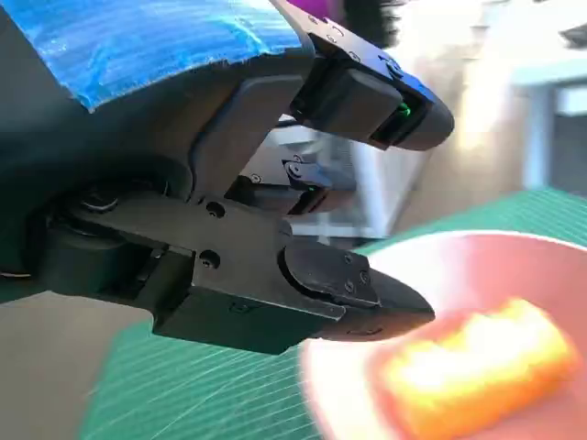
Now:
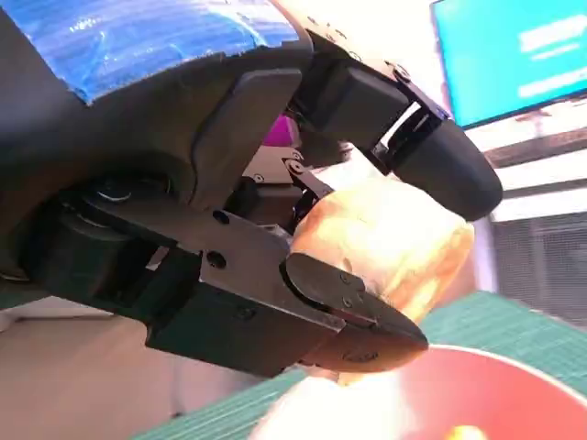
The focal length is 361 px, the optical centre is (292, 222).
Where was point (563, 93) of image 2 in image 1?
out of view
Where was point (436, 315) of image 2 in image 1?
[492, 209]
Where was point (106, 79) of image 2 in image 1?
moved
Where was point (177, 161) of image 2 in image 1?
on the gripper
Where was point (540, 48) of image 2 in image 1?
out of view
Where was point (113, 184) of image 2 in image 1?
on the gripper
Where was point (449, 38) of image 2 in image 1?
out of view
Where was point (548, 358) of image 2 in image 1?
out of view
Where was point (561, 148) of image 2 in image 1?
out of view
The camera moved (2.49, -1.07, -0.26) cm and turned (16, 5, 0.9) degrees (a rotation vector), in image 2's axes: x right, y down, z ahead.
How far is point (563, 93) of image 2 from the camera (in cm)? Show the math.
Same point in image 1: out of view, so can't triangulate
Estimated depth ≈ 91.6 cm
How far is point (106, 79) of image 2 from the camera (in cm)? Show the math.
Same point in image 1: it moved, so can't triangulate
Estimated depth ≈ 5.1 cm
